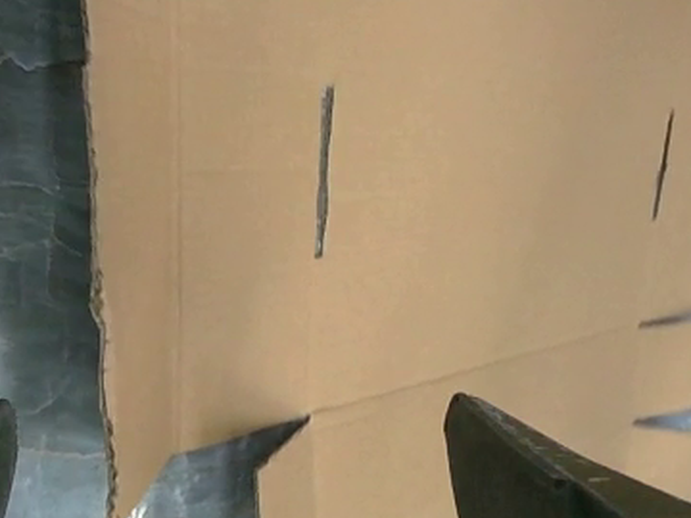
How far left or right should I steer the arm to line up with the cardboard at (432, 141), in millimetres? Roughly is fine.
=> right by 79
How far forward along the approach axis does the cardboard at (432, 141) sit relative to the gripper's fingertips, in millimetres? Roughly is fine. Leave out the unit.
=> 166
